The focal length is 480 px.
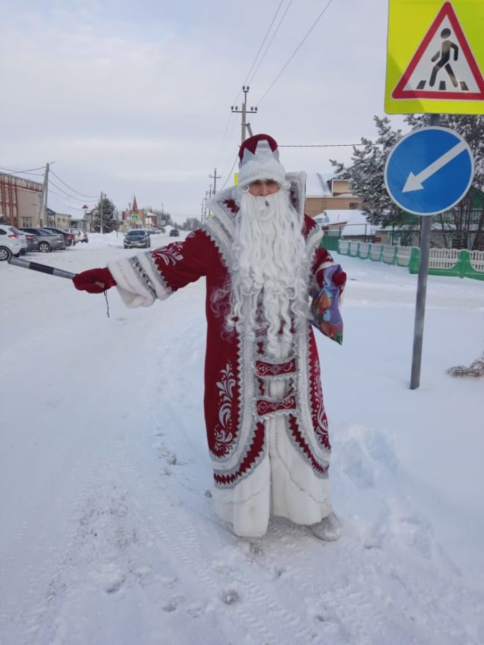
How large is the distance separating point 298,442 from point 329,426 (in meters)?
1.24

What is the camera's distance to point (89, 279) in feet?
7.95

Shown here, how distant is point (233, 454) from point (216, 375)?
0.40 metres

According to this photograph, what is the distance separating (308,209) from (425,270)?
4989 cm

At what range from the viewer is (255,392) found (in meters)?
2.32

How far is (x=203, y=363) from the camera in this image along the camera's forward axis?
533 centimetres

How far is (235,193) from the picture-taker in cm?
248

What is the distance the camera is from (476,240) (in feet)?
59.2

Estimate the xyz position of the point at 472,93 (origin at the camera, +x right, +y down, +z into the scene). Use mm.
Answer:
(1698, -1683, 3521)

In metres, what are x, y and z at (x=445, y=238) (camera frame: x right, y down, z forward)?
(7.97, -3.31, 18.77)

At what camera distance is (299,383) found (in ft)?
7.71

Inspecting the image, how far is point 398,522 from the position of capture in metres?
2.47

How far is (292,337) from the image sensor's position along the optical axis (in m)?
2.33

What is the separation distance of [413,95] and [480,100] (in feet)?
1.62

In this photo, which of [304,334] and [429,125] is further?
[429,125]

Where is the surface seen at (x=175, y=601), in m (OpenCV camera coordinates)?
(-0.28, 1.17, 2.01)

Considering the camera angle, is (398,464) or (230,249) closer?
(230,249)

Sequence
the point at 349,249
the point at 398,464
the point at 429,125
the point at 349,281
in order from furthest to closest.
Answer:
the point at 349,249 > the point at 349,281 > the point at 429,125 > the point at 398,464

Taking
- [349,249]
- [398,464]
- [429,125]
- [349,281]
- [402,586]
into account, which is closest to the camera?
[402,586]

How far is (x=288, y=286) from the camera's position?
2299 millimetres

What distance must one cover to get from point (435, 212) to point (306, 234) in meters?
1.57

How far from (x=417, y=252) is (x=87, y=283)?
52.0ft

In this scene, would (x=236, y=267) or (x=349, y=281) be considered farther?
(x=349, y=281)
